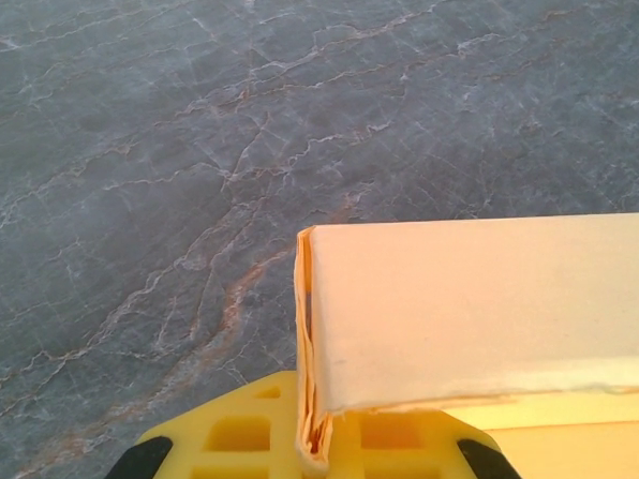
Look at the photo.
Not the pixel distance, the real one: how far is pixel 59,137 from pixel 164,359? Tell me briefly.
Approximately 12.2 cm.
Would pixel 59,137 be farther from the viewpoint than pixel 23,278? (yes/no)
yes
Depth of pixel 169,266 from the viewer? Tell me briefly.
About 18.1 cm.
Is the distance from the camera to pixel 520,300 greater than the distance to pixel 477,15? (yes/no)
no
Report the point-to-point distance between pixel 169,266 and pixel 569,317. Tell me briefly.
They're about 15.4 cm apart.
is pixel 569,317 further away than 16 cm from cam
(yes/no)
no
